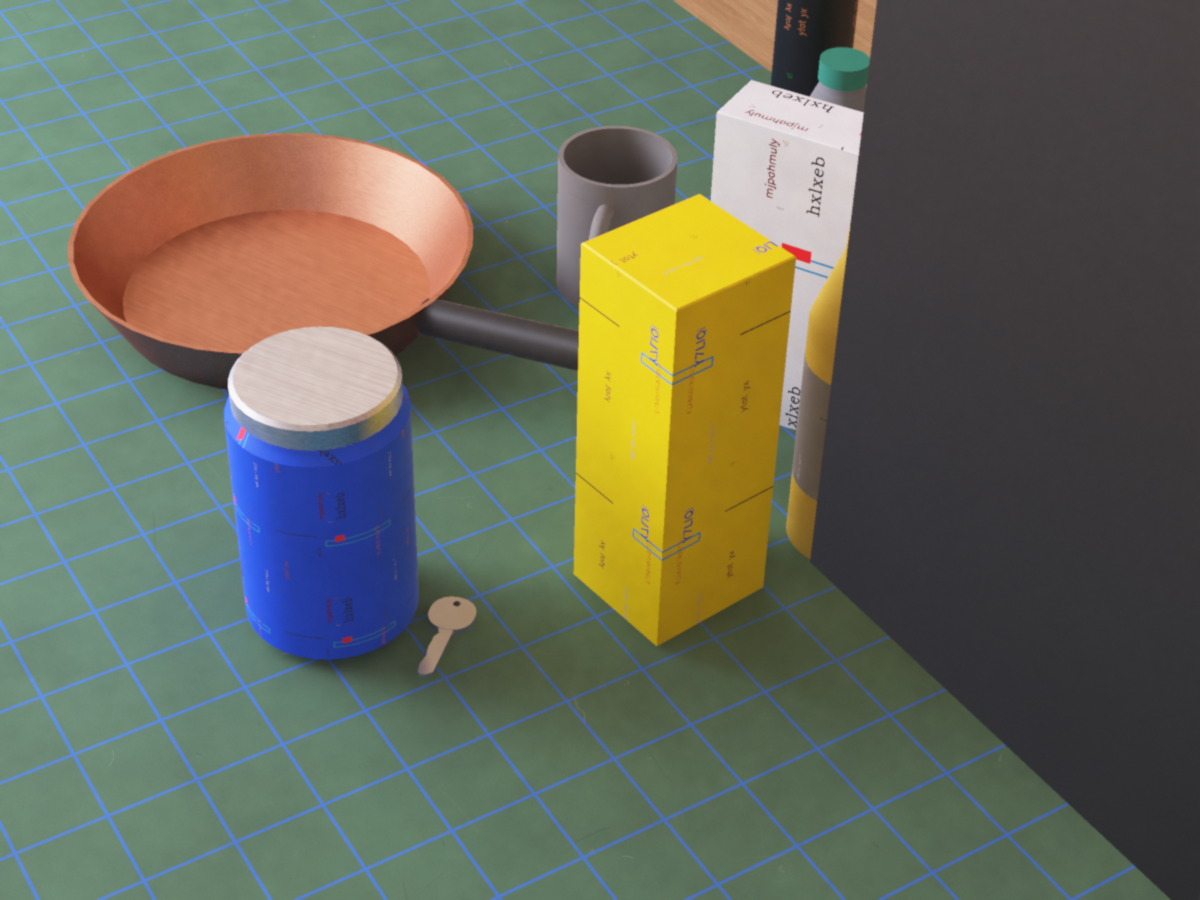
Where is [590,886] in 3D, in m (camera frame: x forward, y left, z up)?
(0.912, 0.004, -0.193)

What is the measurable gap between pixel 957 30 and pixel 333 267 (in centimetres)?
65.5

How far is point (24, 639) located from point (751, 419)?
1.237 ft

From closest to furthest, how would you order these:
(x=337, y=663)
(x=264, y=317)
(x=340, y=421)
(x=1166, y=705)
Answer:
(x=1166, y=705)
(x=340, y=421)
(x=337, y=663)
(x=264, y=317)

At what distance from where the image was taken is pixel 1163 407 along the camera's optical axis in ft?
2.184

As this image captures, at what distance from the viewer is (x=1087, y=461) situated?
0.707m

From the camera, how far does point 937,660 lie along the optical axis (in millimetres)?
828

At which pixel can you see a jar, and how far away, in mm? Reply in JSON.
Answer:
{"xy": [323, 491], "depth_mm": 942}

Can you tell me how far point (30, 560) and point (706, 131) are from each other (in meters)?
0.586

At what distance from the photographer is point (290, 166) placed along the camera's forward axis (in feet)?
4.346

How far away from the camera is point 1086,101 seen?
0.649 m

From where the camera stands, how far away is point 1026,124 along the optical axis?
67.6 centimetres

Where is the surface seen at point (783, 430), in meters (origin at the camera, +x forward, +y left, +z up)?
(1.169, -0.104, 0.011)

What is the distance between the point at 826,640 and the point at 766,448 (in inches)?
4.26

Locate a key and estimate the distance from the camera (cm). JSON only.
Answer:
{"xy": [447, 625], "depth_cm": 103.4}

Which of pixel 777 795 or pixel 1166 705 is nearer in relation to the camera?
pixel 1166 705

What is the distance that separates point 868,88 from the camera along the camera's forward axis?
0.742m

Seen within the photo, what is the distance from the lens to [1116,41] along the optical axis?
629 mm

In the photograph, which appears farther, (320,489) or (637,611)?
(637,611)
